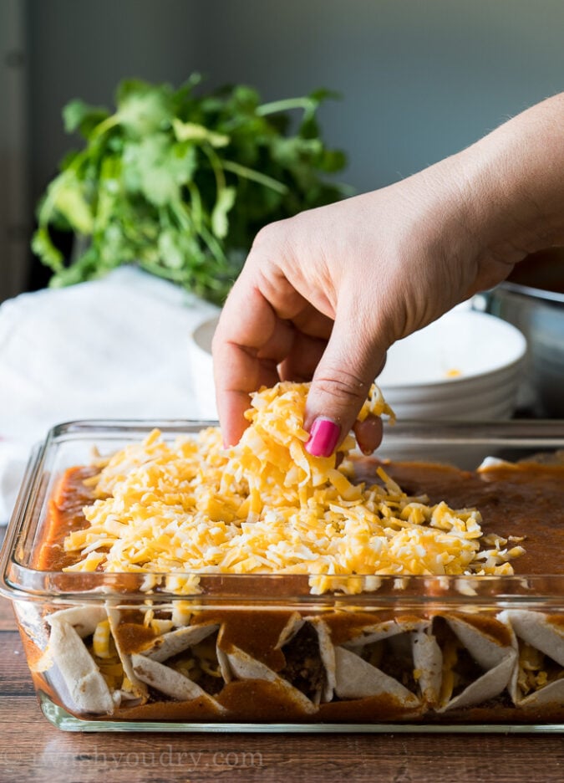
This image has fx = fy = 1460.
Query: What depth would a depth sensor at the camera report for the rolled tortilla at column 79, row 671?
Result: 55 cm
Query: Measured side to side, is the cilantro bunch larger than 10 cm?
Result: Yes
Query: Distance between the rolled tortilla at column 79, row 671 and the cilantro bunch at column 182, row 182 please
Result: 53 cm
